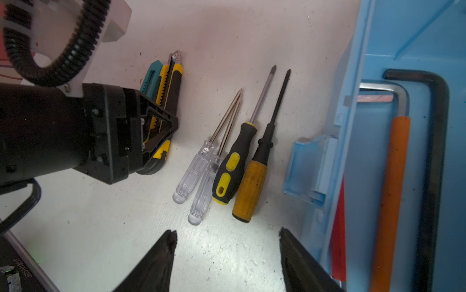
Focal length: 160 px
If the image's left-right axis were reversed, which side of the orange stick at x=393, y=189 would the orange-handled screwdriver at x=252, y=187 be on: right or left?
a. right b. left
a. right
If a hook dragged the red stick at x=339, y=240 horizontally until it lined up with the picture's centre, would it move left or right?
a. left b. right
a. left
Is the red stick at x=339, y=240 inside a full-height crop that spans from the image's left edge to the gripper?
a. yes b. no
b. no
Were the silver hex key at x=401, y=96 dragged directly toward the gripper, would it drift right or left in this view?
a. left b. right
a. left
